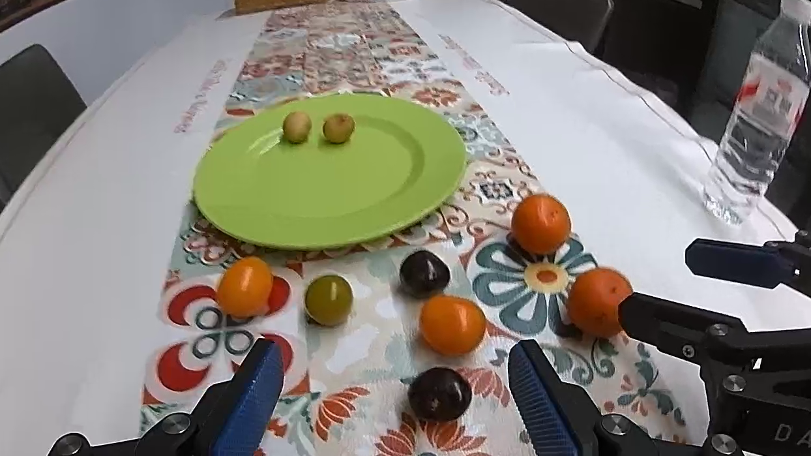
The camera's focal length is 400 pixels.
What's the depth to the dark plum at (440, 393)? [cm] 16.6 cm.
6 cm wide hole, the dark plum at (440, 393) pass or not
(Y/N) Y.
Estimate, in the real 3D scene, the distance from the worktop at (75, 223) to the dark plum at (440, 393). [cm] 35.3 cm.
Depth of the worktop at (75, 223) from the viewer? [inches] 11.4 in.
